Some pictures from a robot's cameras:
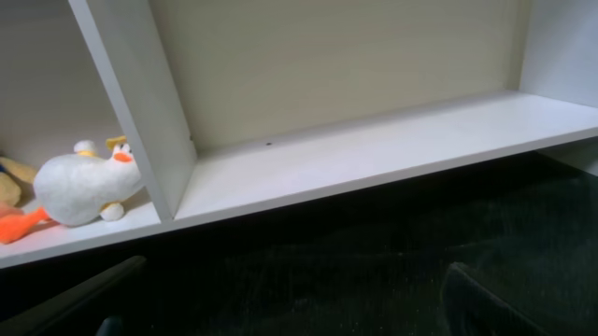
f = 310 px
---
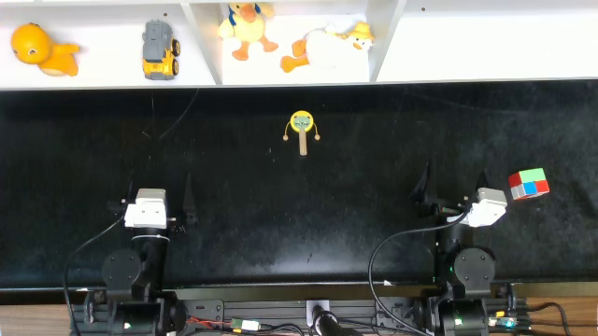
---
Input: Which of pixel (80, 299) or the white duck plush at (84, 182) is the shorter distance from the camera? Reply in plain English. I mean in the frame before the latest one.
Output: That would be pixel (80, 299).
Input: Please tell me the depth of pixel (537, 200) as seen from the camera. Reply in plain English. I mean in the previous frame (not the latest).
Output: Estimated at 0.369 m.
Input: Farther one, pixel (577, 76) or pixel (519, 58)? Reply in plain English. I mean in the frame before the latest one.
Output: Pixel (519, 58), I'd say.
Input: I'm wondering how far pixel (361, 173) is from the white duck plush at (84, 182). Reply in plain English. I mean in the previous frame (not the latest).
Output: approx 0.286 m
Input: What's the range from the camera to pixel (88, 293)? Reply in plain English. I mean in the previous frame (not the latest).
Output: Roughly 0.072 m.
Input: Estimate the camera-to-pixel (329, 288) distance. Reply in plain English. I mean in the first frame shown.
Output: Around 0.309 m.
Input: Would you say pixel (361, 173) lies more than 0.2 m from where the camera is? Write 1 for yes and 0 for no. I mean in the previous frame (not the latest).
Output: 1
